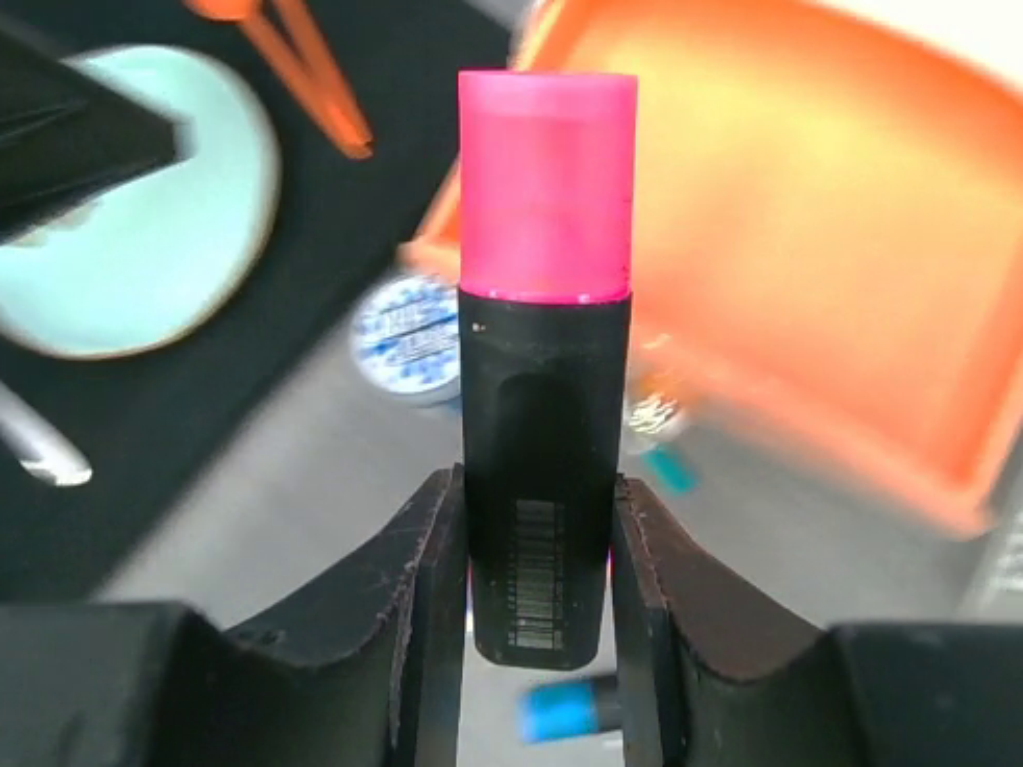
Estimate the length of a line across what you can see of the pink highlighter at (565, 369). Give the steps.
True size: about 2.5 cm
Opposite edges: (461, 369), (624, 369)
Size in the image = 624 - 461 = 163 px
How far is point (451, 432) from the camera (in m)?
0.463
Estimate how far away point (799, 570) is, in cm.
43.0
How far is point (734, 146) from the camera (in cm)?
28.6
